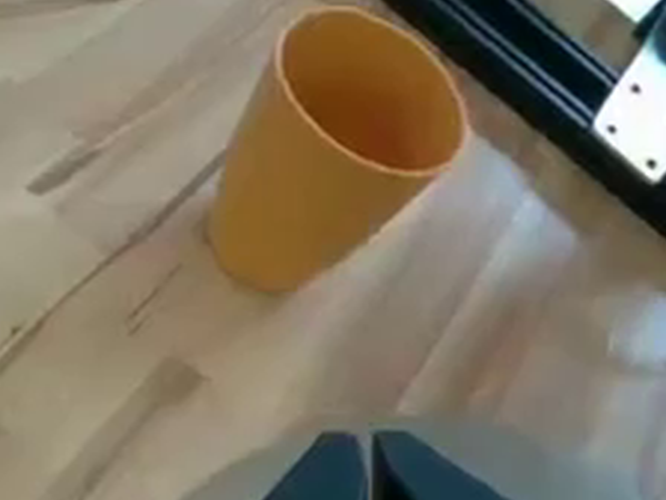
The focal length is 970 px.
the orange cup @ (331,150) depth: 0.33 m
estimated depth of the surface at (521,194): 0.53 m
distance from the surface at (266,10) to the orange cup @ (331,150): 0.21 m
